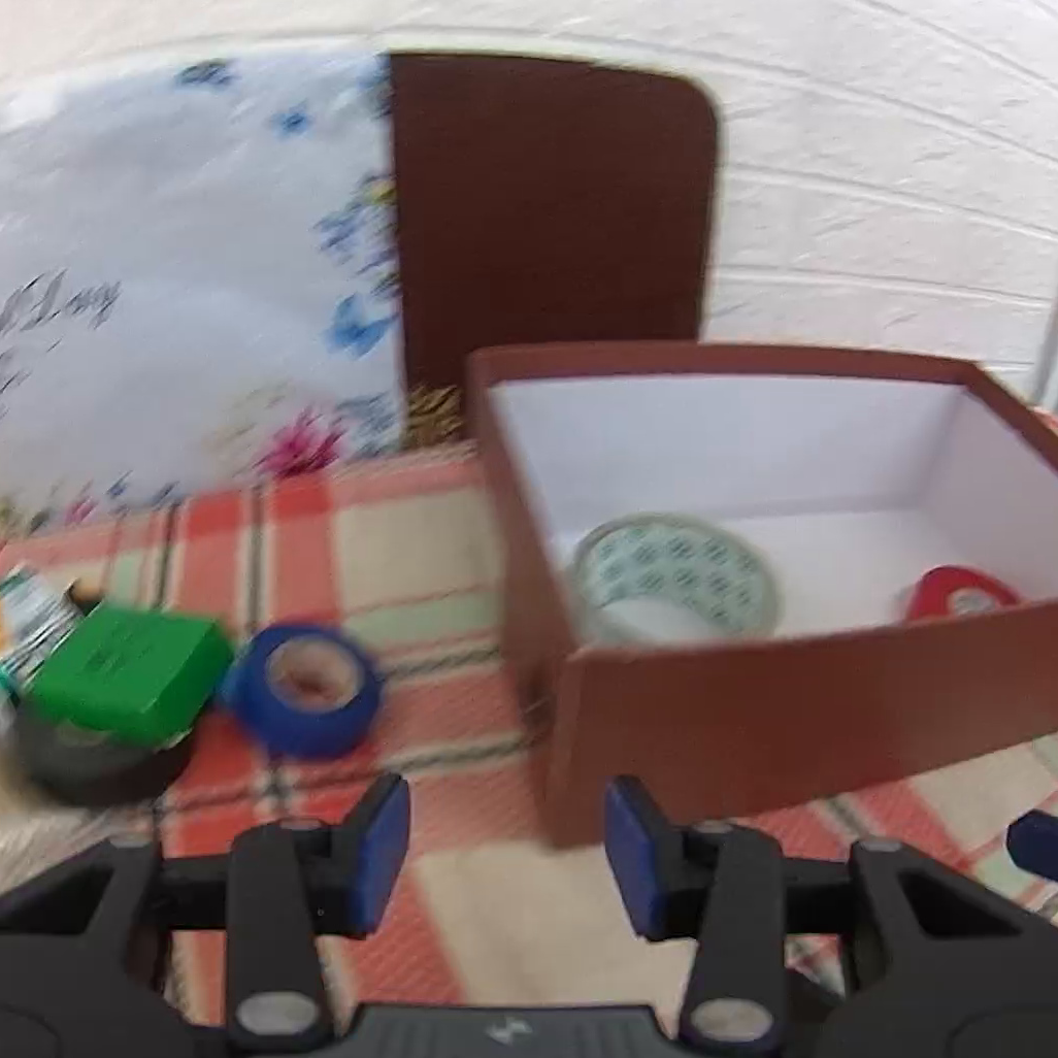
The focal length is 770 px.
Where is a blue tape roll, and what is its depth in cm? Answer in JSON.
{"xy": [302, 688], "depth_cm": 27.7}
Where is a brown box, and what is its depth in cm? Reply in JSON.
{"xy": [863, 469], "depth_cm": 38.6}
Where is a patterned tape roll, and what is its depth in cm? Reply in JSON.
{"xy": [646, 576], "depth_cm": 34.1}
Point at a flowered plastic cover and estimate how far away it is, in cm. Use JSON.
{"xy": [67, 301], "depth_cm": 33.1}
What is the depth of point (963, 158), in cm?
45.7
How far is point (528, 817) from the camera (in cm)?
26.8
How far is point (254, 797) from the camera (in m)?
0.27
